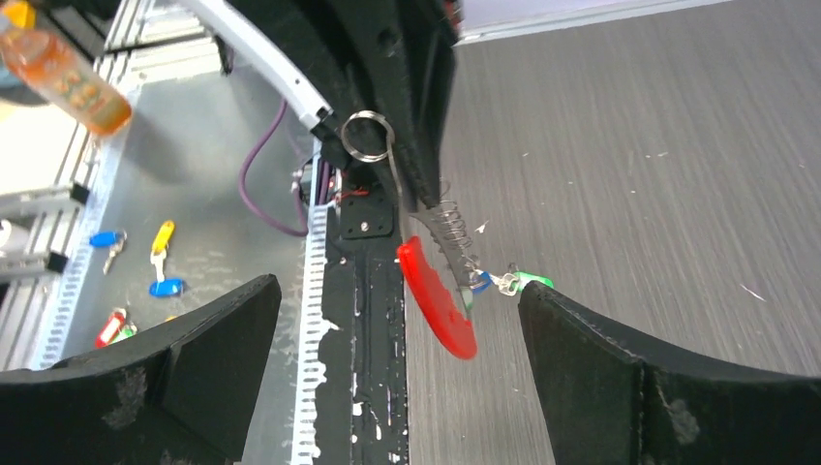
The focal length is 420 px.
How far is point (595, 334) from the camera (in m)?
0.09
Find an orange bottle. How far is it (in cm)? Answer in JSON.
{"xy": [63, 73], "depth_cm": 59.1}
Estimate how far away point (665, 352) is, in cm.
8.2
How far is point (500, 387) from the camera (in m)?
0.44
